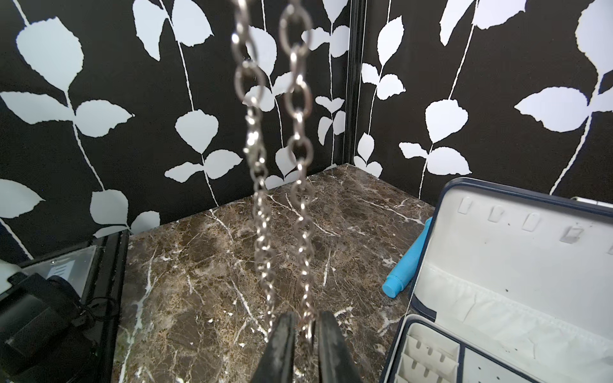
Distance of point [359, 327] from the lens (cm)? Roughly 33 cm.
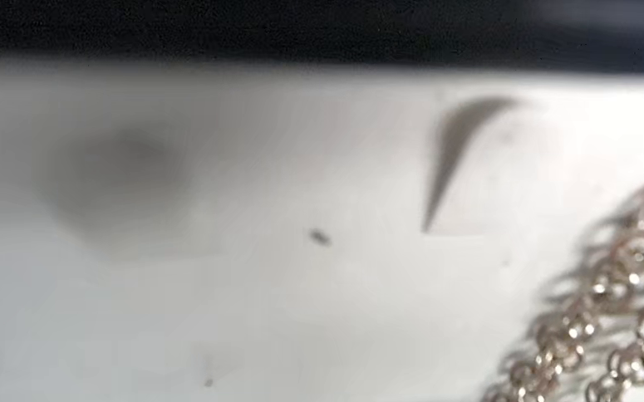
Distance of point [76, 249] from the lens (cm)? Roughly 6 cm.
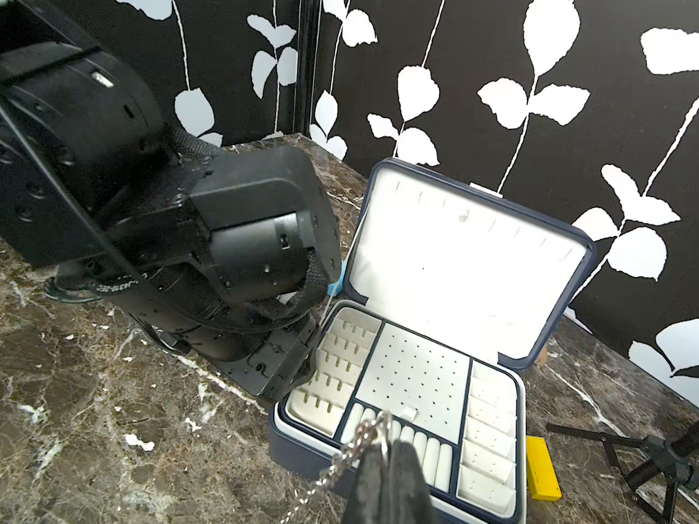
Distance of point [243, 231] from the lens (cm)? Roughly 15 cm.
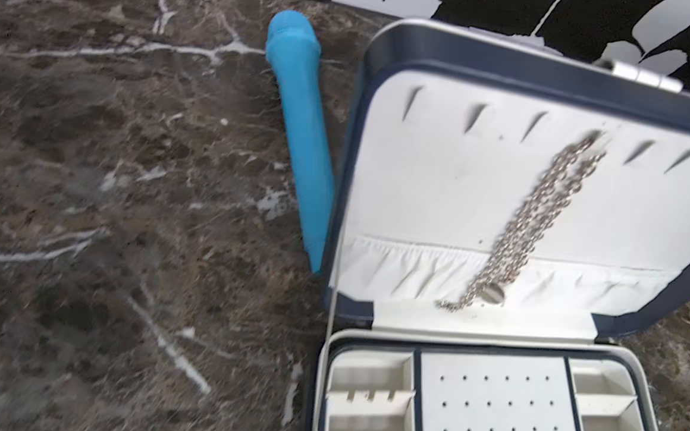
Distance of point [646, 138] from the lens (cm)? Roughly 16 cm.
